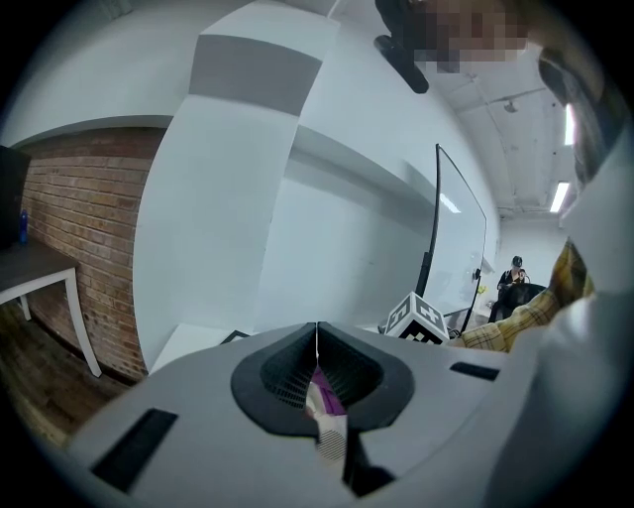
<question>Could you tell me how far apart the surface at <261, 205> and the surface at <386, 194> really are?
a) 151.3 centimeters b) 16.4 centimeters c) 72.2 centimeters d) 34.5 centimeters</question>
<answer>c) 72.2 centimeters</answer>
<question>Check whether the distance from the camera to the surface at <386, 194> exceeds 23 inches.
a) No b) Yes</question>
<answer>b) Yes</answer>
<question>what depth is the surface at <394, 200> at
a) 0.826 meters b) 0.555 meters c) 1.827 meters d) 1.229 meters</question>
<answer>a) 0.826 meters</answer>
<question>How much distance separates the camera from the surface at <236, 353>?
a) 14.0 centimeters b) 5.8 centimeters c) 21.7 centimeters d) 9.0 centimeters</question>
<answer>b) 5.8 centimeters</answer>
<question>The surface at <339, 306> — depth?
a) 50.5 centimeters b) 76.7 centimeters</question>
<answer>b) 76.7 centimeters</answer>
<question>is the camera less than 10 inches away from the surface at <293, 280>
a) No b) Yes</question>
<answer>a) No</answer>
